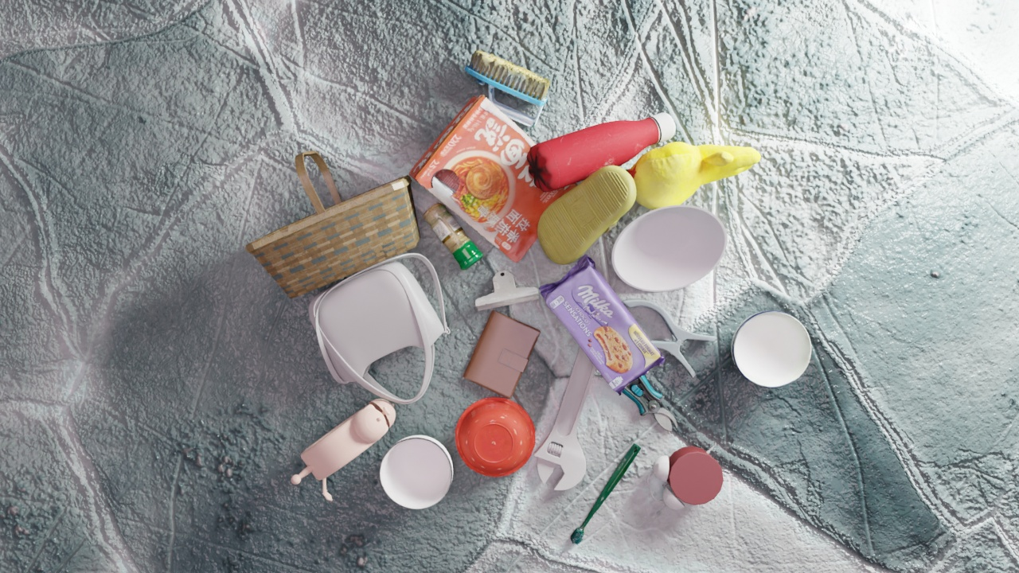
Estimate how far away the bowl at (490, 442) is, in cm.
116.0
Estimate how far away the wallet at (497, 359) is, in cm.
117.1
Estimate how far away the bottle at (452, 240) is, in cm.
115.3
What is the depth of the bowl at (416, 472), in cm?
115.6
